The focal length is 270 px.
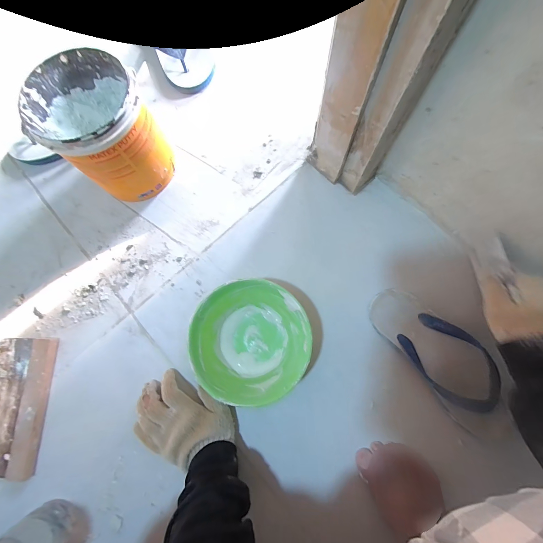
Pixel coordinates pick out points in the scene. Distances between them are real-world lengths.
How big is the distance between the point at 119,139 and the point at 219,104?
0.827 feet

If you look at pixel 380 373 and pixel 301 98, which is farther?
pixel 301 98

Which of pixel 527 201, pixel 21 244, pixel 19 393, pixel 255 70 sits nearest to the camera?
pixel 527 201

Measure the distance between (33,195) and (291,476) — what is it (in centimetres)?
65.6

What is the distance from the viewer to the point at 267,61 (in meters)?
0.53

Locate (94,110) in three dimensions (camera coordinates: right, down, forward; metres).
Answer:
(-0.280, -0.254, 0.429)

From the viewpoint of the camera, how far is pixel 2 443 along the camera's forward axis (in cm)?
41.8

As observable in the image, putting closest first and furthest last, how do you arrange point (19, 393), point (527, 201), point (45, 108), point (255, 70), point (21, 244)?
point (527, 201) < point (45, 108) < point (19, 393) < point (21, 244) < point (255, 70)

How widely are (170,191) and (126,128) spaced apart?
0.14 metres

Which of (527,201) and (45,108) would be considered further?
(45,108)

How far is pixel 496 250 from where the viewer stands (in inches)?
14.70

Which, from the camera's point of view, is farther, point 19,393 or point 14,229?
point 14,229

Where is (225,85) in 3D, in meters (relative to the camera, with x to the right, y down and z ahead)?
(-0.092, -0.375, 0.545)

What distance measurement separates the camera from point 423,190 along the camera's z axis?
0.43 metres

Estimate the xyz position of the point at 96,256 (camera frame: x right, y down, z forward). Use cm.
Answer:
(-31.3, -2.7, 48.4)

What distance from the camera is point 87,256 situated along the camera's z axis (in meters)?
0.48

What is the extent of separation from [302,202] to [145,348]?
370 millimetres

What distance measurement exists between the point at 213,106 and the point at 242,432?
0.59 m

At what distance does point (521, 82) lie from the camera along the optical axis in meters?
0.25

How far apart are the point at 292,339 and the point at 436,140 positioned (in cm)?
33.3

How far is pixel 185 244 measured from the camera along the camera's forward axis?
1.580ft

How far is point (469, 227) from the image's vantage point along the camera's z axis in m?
0.41

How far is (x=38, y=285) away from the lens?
476mm
